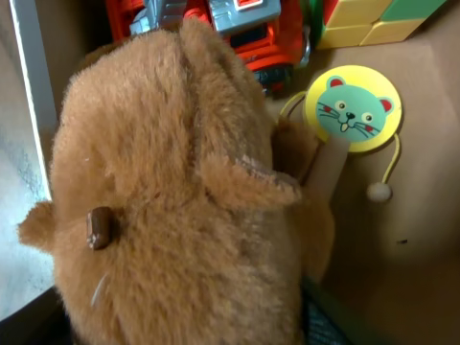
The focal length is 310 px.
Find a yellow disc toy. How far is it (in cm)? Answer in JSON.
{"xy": [353, 102], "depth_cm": 16.9}
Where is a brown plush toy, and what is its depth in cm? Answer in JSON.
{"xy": [185, 233], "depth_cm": 6.8}
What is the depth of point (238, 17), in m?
0.123
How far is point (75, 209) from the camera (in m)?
0.073
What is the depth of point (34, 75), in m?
0.101
